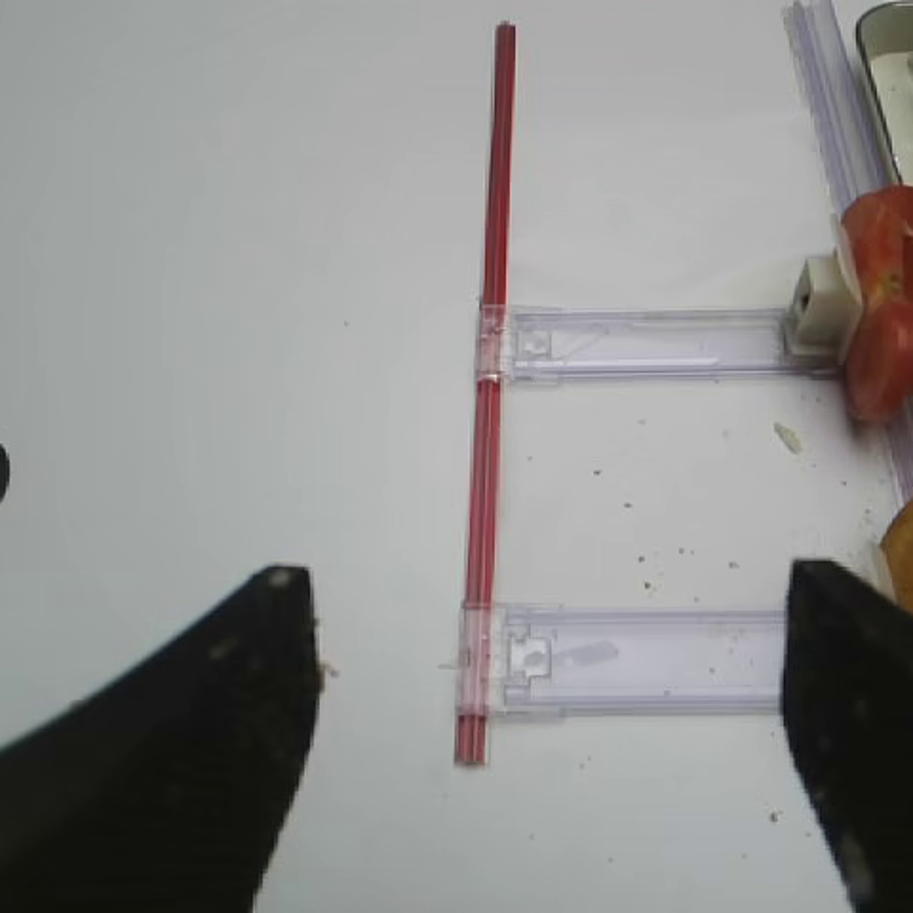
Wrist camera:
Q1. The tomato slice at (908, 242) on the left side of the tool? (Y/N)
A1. N

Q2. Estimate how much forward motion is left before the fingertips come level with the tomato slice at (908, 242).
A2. 0.253 metres

